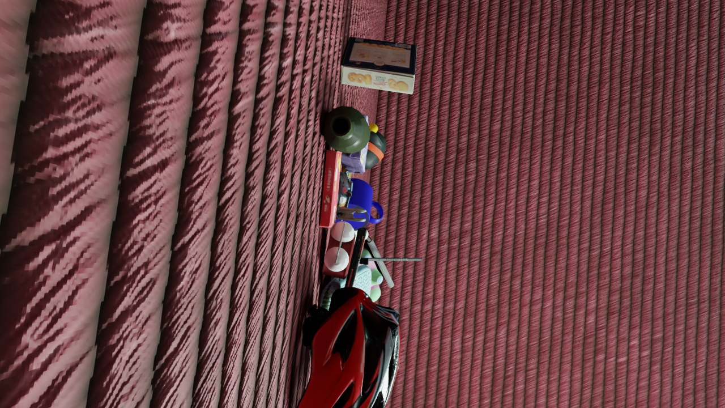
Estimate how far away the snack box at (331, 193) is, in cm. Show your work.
Edge pixels: (334, 150), (326, 228)
Physical size ~ 13.8 cm
Size in the image = sqrt((334 - 326)**2 + (228 - 150)**2) = 78 px
Focal length ~ 520 px
Distance = focal length * physical size / size in the image = 520 * 13.8 / 78 = 92.0 cm
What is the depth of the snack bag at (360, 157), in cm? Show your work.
Edge pixels: (363, 115), (356, 173)
Physical size ~ 12.5 cm
Size in the image = sqrt((363 - 356)**2 + (173 - 115)**2) = 58 px
Distance = focal length * physical size / size in the image = 520 * 12.5 / 58 = 112.1 cm
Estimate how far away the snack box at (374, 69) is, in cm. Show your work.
Edge pixels: (341, 60), (415, 70)
Physical size ~ 14.8 cm
Size in the image = sqrt((415 - 341)**2 + (70 - 60)**2) = 75 px
Distance = focal length * physical size / size in the image = 520 * 14.8 / 75 = 102.6 cm
